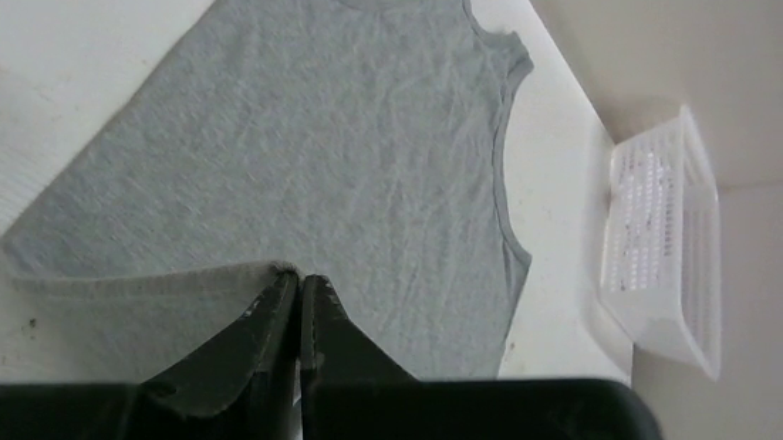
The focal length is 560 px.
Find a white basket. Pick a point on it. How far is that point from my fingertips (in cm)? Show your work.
Where the fingertips would meet: pixel (300, 287), depth ≈ 14.9 cm
White basket: pixel (661, 253), depth ≈ 71.8 cm
Ahead = object depth - fingertip depth = 71.8 - 14.9 = 56.9 cm
Right of the fingertips ≈ 45.4 cm
Down from the fingertips ≈ 2.0 cm
Total distance = sqrt(ahead^2 + right^2 + down^2) = sqrt(56.9^2 + 45.4^2 + 2.0^2) = 72.8 cm
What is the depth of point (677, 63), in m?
0.749
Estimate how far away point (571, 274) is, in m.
0.706
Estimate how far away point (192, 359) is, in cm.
8.8
